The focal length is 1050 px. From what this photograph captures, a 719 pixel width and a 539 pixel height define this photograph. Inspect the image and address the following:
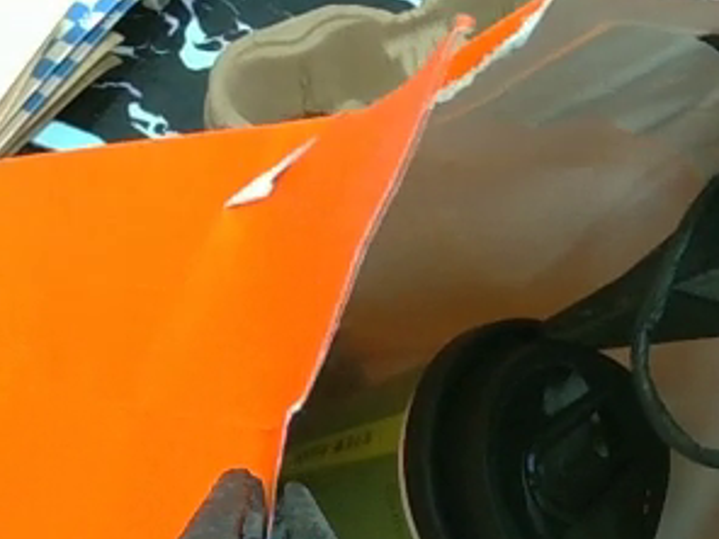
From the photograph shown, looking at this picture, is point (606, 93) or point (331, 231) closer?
point (331, 231)

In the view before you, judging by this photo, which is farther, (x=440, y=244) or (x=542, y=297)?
(x=542, y=297)

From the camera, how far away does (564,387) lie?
296mm

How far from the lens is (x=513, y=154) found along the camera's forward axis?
0.746 ft

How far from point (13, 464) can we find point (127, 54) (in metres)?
0.399

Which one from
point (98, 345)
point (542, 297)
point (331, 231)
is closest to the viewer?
point (331, 231)

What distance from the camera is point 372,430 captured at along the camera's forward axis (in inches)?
11.57

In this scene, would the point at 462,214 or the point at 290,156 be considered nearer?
the point at 290,156

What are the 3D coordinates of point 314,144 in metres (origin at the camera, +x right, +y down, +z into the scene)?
(-0.007, -0.018, 0.153)

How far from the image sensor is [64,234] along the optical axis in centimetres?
18.9

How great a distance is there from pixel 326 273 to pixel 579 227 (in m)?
0.136

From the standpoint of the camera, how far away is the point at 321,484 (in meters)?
0.306

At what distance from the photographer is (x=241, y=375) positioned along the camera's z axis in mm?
144

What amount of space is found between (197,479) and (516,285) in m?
0.158

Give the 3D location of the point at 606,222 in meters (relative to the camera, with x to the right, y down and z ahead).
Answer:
(0.059, -0.011, 0.260)

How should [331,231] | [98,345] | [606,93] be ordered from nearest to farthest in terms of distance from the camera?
[331,231], [98,345], [606,93]

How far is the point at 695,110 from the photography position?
21.8cm

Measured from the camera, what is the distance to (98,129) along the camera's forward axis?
0.523 metres

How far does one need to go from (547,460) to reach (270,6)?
0.356 m

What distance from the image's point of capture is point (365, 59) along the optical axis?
0.500m

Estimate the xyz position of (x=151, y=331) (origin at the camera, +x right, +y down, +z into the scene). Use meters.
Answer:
(-0.033, 0.010, 0.163)

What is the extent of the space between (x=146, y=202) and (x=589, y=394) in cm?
16.6

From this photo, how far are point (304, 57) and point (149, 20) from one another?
0.382ft
